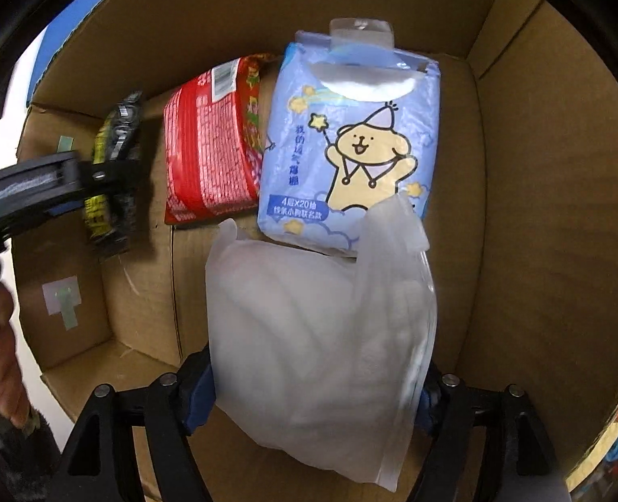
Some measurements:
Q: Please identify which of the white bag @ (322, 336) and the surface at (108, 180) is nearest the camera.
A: the white bag @ (322, 336)
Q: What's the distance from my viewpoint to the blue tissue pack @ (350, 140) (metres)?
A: 0.086m
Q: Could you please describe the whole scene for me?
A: The photo looks down into a brown cardboard box holding a white bag, a blue pack with a cartoon dog on it, a red pack and a small black and yellow packet. Black gripper parts reach in from the bottom edge, and another black mechanical part extends in from the left.
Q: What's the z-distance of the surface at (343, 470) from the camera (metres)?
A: 0.071m
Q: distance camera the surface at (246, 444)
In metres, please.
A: 0.113m
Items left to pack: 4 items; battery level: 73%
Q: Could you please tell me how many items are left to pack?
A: There are 4 items left to pack.
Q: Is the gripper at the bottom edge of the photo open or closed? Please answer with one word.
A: Open
